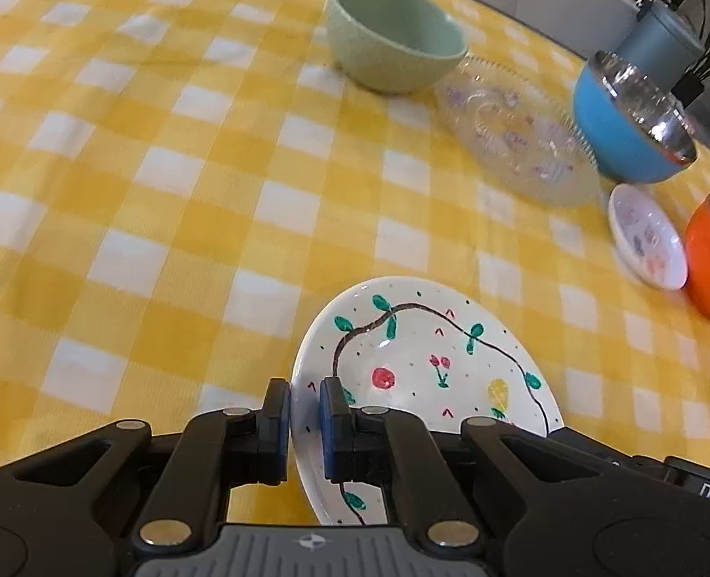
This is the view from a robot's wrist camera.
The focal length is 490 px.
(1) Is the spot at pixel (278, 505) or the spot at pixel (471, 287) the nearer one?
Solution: Between the spot at pixel (471, 287) and the spot at pixel (278, 505), the nearer to the camera turns out to be the spot at pixel (278, 505).
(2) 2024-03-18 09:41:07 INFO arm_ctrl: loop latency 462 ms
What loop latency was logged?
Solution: The logged loop latency was 462 ms.
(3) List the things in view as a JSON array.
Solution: ["checked tablecloth", "painted plate", "pale green bowl", "clear patterned plate", "blue bowl", "small white patterned dish", "orange object", "black gripper"]
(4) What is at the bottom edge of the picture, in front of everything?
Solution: a black two-jaw gripper
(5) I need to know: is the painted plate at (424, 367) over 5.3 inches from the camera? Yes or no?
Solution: Yes
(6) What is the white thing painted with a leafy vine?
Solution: It is a plate decorated with a vine and small fruit.
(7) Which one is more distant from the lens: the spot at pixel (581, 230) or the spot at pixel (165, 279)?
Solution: Looking at the spot at pixel (581, 230) and the spot at pixel (165, 279), the one further back is the spot at pixel (581, 230).
